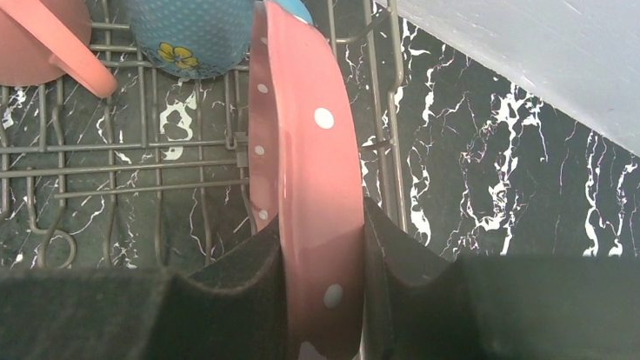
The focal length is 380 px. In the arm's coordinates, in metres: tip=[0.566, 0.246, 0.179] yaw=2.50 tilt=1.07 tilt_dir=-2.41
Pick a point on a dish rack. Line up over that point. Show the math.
Dish rack: at (39, 212)
Where the gripper would land: (316, 199)
Error right in the image ≈ -0.139 m
Error up in the image ≈ -0.003 m
Image right, in the arm's axes = (cos(yaw), sin(yaw)) = (cos(2.50), sin(2.50)) = (-0.801, 0.598)
Image up, in the arm's axes = (-sin(yaw), cos(yaw)) = (-0.598, -0.801)
Move = error right × image right + error up × image up = -0.139 × (-0.801, 0.598) + (-0.003) × (-0.598, -0.801) = (0.113, -0.081) m
New position = tip + move = (0.566, 0.246) + (0.113, -0.081) = (0.679, 0.165) m
Length of the move = √(0.113² + (-0.081)²) = 0.139 m
Lined up already (within 0.02 m)? 0.139 ≥ 0.02, so no
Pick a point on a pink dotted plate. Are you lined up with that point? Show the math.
Pink dotted plate: at (303, 150)
Where the gripper would land: (316, 199)
Error right in the image ≈ -0.018 m
Error up in the image ≈ 0.010 m
Image right, in the arm's axes = (cos(yaw), sin(yaw)) = (cos(2.50), sin(2.50)) = (-0.801, 0.598)
Image up, in the arm's axes = (-sin(yaw), cos(yaw)) = (-0.598, -0.801)
Move = error right × image right + error up × image up = -0.018 × (-0.801, 0.598) + 0.010 × (-0.598, -0.801) = (0.008, -0.019) m
New position = tip + move = (0.566, 0.246) + (0.008, -0.019) = (0.574, 0.227) m
Length of the move = √(0.008² + (-0.019)²) = 0.021 m
Lined up (within 0.02 m)? 0.021 ≥ 0.02, so no
